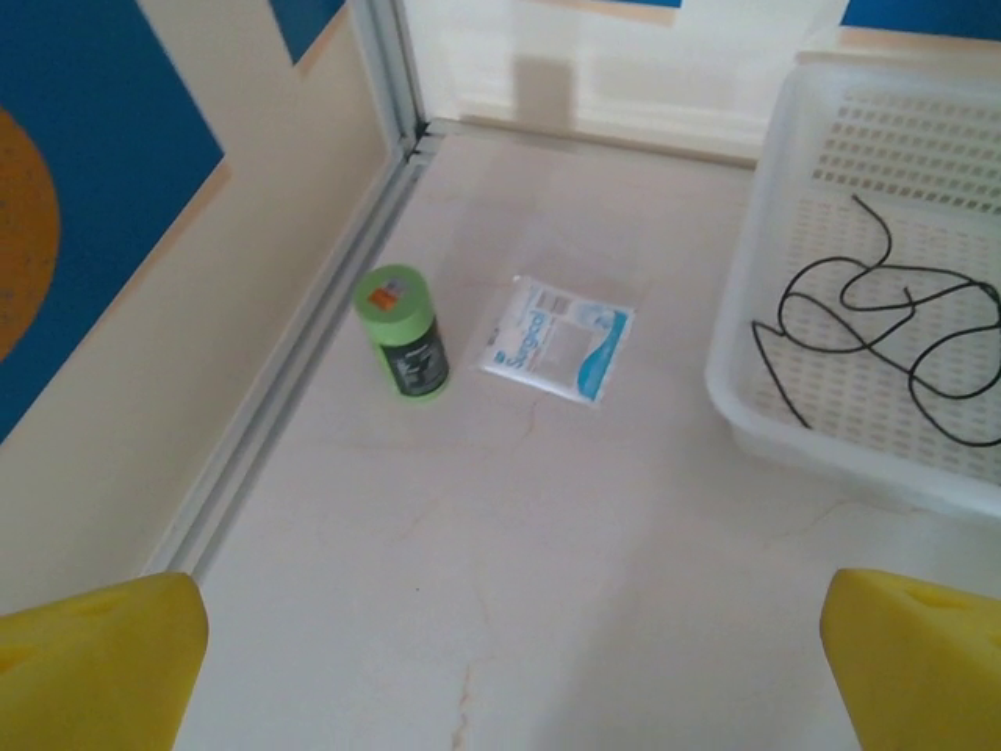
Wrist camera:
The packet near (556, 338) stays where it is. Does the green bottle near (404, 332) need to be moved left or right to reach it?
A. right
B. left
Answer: A.
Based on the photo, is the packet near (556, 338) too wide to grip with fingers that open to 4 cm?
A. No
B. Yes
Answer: B.
